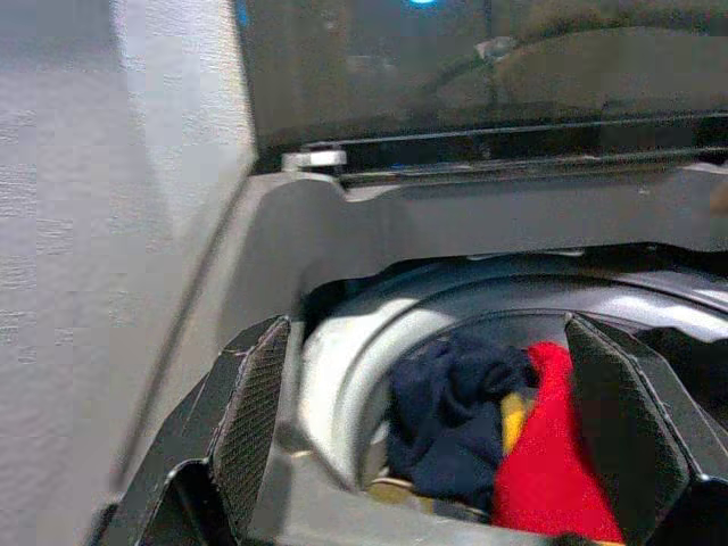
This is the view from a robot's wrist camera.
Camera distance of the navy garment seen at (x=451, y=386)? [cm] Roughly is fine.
The camera is 39 cm from the navy garment seen at (x=451, y=386).
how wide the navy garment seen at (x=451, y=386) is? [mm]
My estimate is 87 mm.
